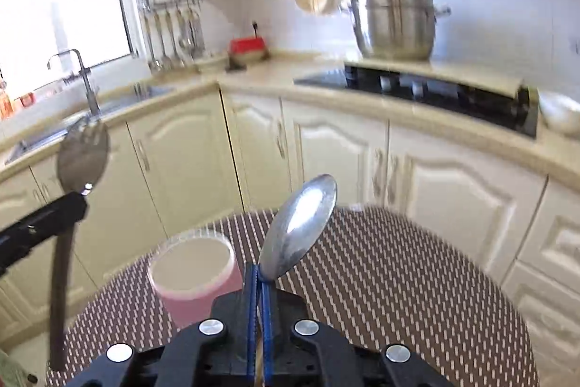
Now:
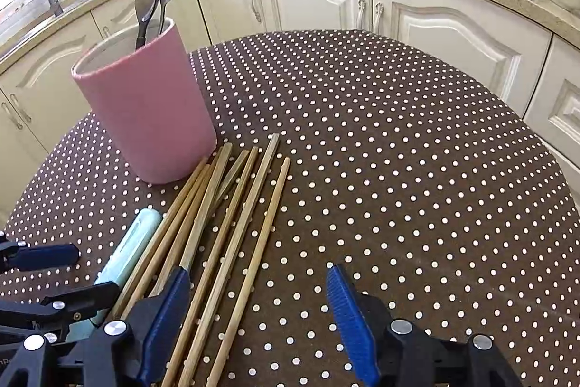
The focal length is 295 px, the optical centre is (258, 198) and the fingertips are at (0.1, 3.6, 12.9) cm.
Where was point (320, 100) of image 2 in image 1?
[333, 291]
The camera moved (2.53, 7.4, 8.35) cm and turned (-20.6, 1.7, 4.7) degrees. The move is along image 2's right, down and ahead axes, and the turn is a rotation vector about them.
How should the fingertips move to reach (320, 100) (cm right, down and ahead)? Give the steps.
Same point in image 1: (333, 291)
Lens distortion: too large to triangulate
Depth by eye ≈ 25.4 cm
Right of the camera ≈ 5.6 cm
Down from the camera ≈ -9.0 cm
From the fingertips = (right, down, depth) - fingertips = (5.6, -9.0, 25.4) - (0.1, 3.6, 12.9) = (5.5, -12.6, 12.5) cm
Between the fingers? no
